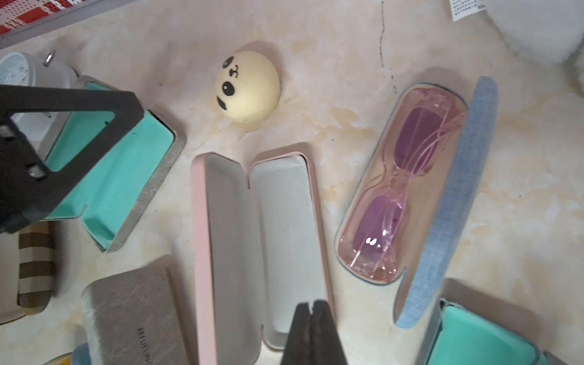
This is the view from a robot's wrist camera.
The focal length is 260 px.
- depth of the denim case at column 457, row 195: 0.145 m
- depth of the open teal case at column 123, row 187: 0.357 m
- depth of the spot at pixel column 213, row 171: 0.225 m
- depth of the spot at pixel column 548, row 258: 0.185 m
- depth of the spot at pixel column 163, row 117: 0.353 m
- depth of the spot at pixel column 52, row 100: 0.158 m
- range to the spot at pixel column 312, row 152: 0.269 m
